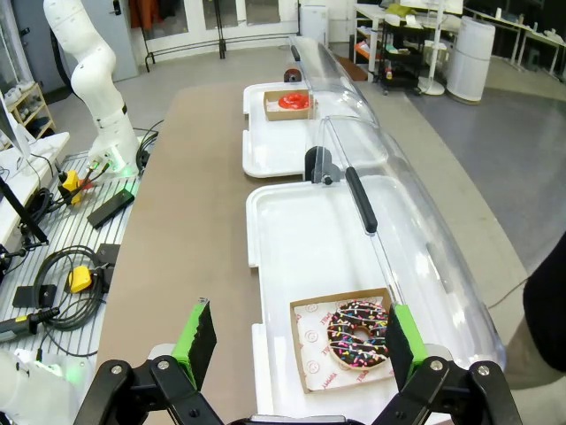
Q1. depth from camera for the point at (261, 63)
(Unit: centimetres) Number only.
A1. 344

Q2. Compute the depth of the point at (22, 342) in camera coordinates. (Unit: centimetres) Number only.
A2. 54

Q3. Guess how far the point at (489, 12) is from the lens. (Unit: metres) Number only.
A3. 3.07

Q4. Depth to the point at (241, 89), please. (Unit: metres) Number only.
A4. 0.98

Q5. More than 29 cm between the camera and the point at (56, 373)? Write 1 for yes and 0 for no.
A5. 1

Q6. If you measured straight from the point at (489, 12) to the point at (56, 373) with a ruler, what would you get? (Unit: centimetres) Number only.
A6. 523

